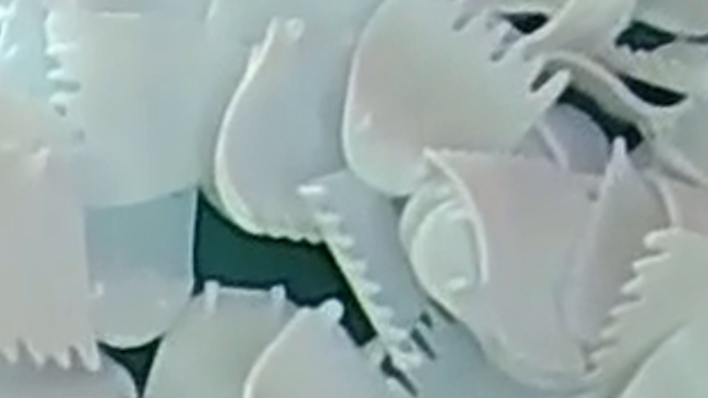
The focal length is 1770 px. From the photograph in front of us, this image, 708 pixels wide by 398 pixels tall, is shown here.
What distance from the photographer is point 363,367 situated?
35.3 cm

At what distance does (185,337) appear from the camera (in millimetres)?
357

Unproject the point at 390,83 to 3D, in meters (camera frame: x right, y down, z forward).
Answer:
(0.008, -0.024, 0.369)

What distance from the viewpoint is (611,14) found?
395 mm

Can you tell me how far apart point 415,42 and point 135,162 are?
6.5 cm

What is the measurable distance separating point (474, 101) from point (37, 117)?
0.092 meters

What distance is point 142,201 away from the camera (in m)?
0.362

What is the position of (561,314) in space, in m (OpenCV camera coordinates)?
(0.040, 0.022, 0.347)

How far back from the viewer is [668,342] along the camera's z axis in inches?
13.79

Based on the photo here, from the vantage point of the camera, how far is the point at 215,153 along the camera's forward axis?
365 mm

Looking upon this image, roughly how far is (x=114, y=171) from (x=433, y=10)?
76mm

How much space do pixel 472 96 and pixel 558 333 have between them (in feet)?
0.181

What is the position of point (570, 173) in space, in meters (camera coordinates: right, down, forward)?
(0.045, -0.005, 0.370)

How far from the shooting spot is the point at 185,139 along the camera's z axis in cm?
36.2

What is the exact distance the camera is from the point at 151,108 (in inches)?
14.06

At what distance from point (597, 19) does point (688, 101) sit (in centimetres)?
2.9

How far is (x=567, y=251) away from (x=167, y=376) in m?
0.083

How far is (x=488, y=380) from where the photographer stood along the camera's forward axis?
0.359 m
